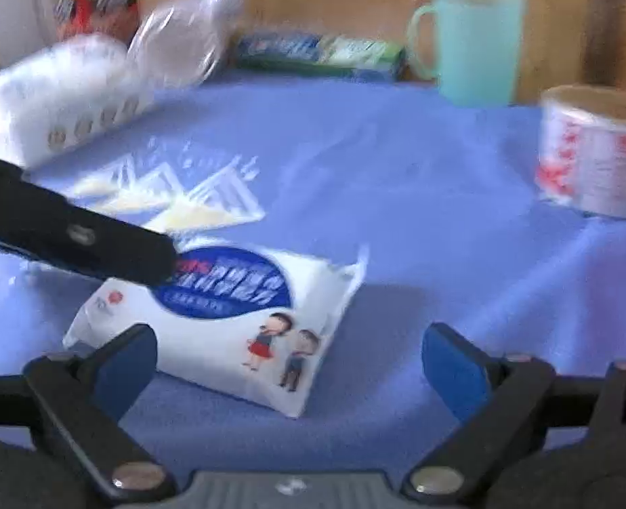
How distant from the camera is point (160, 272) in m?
0.14

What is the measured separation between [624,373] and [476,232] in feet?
0.56

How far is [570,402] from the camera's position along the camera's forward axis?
3.23 inches

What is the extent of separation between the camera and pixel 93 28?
0.51m

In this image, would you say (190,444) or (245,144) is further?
(245,144)

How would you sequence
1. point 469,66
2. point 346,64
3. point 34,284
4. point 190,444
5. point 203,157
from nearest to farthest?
point 190,444 → point 34,284 → point 203,157 → point 469,66 → point 346,64

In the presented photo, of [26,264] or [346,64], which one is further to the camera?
[346,64]

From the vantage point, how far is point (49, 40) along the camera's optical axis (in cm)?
77.6

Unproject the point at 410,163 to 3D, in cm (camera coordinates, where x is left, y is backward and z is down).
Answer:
(-6.3, -31.4, -5.8)

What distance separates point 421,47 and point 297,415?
0.39 m

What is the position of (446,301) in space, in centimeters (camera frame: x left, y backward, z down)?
(-5.6, -20.5, 2.0)

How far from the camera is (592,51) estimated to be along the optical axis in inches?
16.07

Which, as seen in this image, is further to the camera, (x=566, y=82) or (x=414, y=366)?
(x=566, y=82)

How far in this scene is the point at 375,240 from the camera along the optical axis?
9.70 inches

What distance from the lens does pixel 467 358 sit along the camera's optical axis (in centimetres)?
10.5

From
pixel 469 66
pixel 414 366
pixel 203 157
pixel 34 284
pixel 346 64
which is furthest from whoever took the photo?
pixel 346 64

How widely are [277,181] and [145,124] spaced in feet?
0.57

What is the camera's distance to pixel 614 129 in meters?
0.22

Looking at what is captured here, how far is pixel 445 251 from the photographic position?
234 millimetres

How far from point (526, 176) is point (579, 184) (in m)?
0.05

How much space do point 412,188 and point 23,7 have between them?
828 mm

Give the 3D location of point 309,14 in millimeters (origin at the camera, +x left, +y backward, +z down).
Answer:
(2, -569, -294)

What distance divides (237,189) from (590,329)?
0.689 ft
